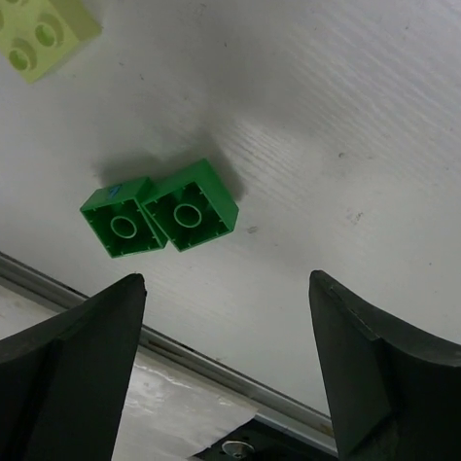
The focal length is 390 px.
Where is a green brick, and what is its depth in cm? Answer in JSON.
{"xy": [192, 205], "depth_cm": 17.3}
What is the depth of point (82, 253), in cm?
23.3
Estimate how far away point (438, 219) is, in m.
0.182
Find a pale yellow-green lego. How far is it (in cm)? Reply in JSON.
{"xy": [36, 28], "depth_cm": 13.5}
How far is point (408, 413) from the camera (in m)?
0.062
